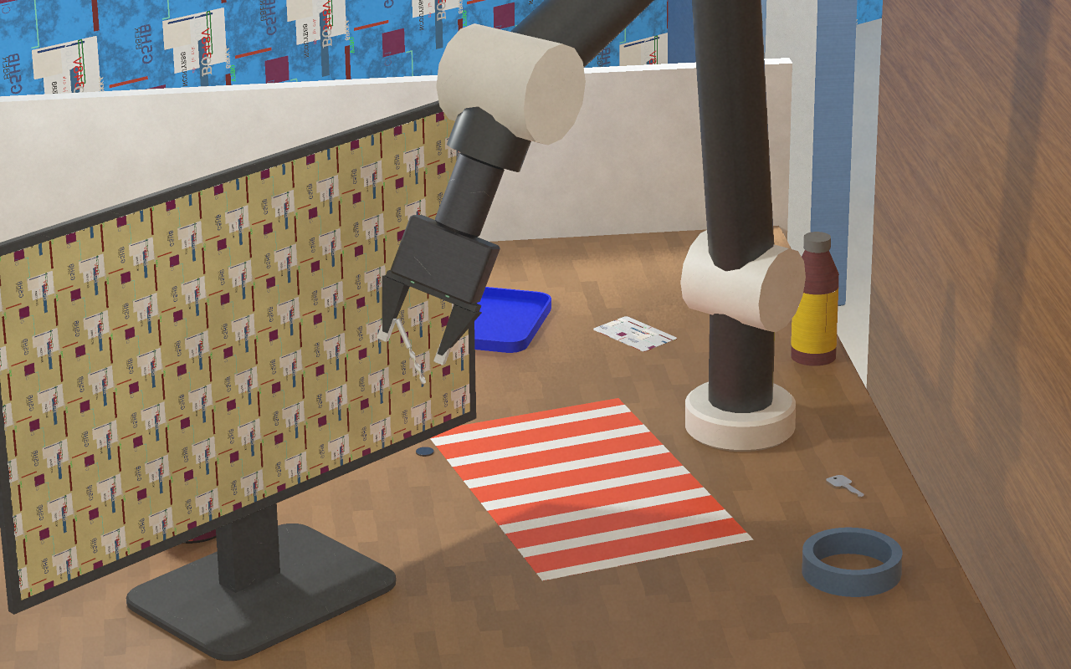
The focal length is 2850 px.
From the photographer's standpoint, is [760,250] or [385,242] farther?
[760,250]

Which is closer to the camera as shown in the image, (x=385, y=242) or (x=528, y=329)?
(x=385, y=242)

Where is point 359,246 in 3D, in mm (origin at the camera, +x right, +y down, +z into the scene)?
(-166, -83, 2682)

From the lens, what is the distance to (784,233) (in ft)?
11.750

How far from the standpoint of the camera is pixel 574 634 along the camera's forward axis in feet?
8.717

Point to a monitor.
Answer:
(222, 381)

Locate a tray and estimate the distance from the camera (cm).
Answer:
[509, 319], 331.2 cm

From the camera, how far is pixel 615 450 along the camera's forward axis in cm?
300.5

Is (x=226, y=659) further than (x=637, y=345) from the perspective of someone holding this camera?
No

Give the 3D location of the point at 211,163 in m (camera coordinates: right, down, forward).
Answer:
(-0.392, -0.207, 3.451)

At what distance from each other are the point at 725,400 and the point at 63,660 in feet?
2.540

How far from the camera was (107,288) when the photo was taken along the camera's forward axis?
248.2 centimetres

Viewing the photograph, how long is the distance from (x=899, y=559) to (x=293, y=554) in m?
0.587

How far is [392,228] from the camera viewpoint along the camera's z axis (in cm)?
270.5

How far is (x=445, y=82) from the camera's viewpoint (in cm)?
249.8

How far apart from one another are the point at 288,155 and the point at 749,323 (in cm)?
59.5

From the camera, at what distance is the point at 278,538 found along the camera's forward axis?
273.3cm

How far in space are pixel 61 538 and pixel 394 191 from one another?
1.501 feet

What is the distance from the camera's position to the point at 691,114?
11.485 feet
